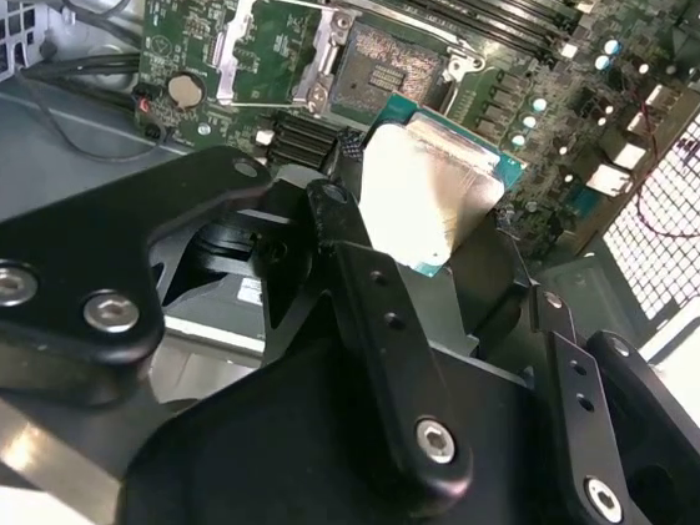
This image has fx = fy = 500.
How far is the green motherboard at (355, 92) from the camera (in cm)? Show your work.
Physical size ≈ 31.9 cm
Opposite edges: (144, 92), (680, 92)
Apparent size = 680 - 144 = 536 px
Distance = focal length * physical size / apparent size = 500 * 31.9 / 536 = 29.8 cm
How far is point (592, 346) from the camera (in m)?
0.111
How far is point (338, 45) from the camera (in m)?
0.287
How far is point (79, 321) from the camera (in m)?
0.058
